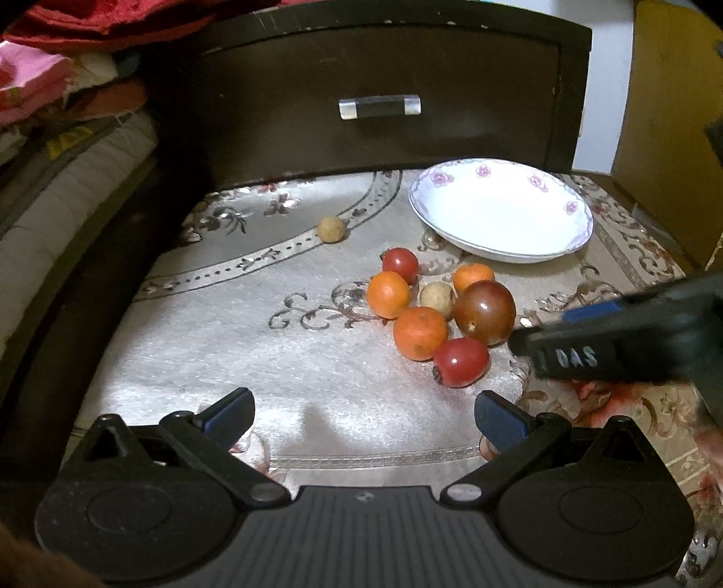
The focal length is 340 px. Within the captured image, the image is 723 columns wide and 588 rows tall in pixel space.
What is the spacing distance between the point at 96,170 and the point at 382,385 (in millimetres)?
337

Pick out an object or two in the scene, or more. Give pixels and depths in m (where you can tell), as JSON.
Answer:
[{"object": "yellowish box", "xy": [669, 127]}, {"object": "white flowered plate", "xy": [497, 213], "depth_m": 0.316}, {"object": "metal handle", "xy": [380, 107], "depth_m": 0.319}, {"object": "large dark tomato", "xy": [485, 312], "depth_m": 0.202}]

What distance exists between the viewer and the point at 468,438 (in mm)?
177

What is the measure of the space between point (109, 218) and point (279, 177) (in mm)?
216

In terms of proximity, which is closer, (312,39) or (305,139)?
(312,39)

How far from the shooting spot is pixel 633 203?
26.75 inches

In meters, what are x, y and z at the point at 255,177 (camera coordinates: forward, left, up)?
(0.392, 0.140, 0.174)

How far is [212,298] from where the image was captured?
272mm

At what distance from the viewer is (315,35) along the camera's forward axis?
0.26 metres

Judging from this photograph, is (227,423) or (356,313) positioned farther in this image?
(356,313)

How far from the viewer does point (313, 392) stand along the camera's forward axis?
0.21 meters

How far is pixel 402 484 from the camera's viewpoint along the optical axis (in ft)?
0.53

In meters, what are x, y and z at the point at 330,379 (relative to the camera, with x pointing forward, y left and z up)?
(0.212, 0.022, -0.042)

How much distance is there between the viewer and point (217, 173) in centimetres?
38.1

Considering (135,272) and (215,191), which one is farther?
(215,191)

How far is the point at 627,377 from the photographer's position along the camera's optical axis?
0.345 ft

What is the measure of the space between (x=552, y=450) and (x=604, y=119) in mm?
1007
